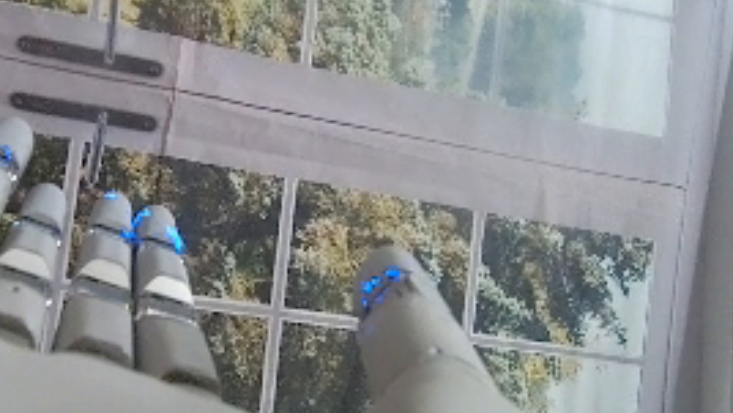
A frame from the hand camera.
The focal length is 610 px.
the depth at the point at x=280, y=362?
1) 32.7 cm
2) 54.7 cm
2
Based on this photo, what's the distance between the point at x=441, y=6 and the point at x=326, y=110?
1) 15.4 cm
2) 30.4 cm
1
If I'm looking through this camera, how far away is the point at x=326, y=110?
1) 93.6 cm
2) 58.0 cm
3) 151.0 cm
2
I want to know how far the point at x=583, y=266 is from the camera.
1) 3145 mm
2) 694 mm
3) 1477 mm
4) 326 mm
2
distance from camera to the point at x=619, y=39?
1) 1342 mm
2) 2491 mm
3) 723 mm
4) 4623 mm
3
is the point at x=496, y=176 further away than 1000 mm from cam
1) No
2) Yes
1
